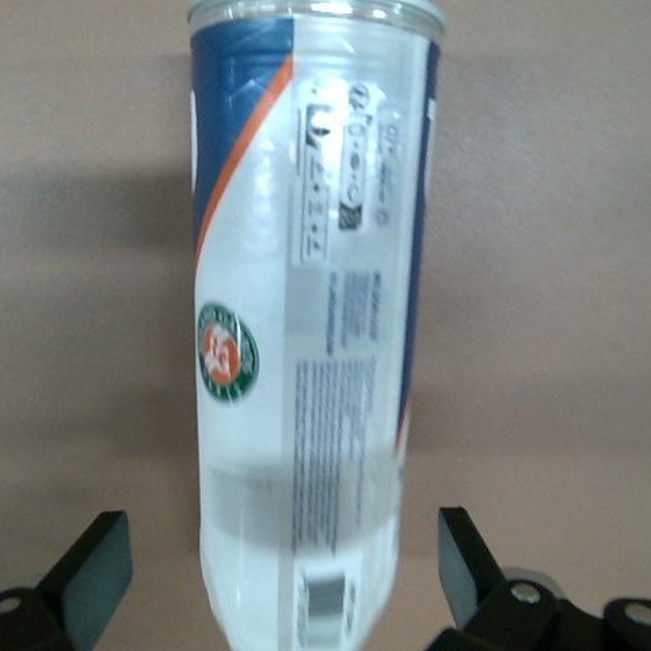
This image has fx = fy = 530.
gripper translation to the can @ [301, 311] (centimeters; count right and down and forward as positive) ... (0.6, -6.7, -2.2)
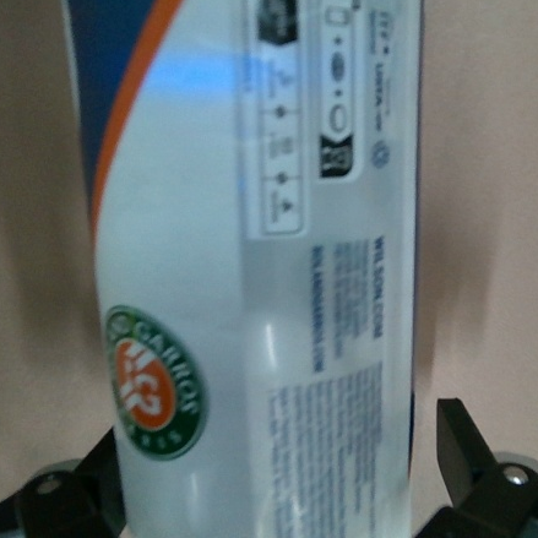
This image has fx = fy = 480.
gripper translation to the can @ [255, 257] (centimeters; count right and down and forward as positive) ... (-0.3, -6.7, -7.4)
